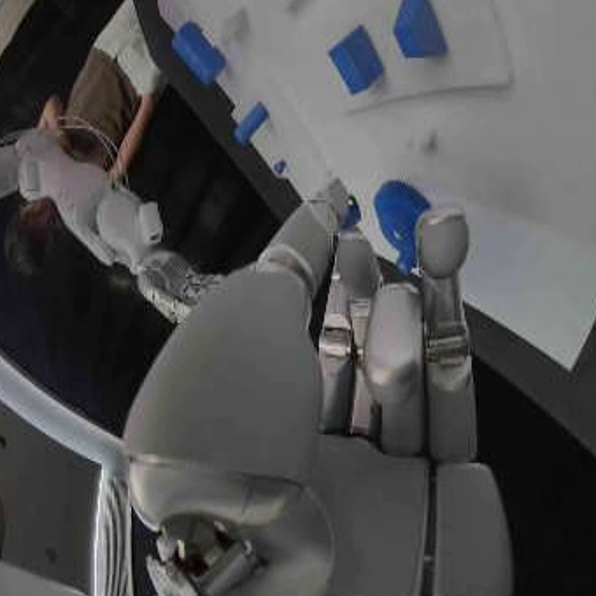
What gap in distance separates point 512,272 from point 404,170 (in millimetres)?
93

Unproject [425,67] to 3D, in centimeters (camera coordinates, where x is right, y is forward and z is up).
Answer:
(5.3, 7.4, 7.8)

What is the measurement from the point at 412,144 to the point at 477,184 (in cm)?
4.1

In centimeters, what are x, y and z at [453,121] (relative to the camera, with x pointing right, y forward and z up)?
(7.5, 8.9, 6.8)

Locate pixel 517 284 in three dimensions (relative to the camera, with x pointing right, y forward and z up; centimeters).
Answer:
(14.8, 12.0, 0.7)

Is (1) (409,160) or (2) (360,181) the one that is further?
(2) (360,181)

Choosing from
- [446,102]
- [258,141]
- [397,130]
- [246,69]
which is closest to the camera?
[446,102]

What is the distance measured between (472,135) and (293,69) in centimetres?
13.1

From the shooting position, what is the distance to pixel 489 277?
143 mm

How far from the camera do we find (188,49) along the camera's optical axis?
7.33 inches

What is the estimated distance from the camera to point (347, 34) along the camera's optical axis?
92 mm

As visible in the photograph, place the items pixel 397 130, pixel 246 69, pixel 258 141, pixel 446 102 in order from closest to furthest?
pixel 446 102 → pixel 397 130 → pixel 246 69 → pixel 258 141

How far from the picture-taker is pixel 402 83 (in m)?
0.090

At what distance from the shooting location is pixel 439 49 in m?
0.059

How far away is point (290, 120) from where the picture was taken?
0.199 m

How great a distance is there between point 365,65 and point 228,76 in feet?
0.729

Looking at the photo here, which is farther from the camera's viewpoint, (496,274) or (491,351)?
(491,351)

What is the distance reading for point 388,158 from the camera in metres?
0.151

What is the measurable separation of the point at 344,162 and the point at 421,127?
0.332ft

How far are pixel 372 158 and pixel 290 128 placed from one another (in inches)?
3.57

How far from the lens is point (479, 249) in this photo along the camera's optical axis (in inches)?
5.34

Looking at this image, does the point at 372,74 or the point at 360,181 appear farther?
the point at 360,181

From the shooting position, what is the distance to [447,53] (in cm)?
6.1
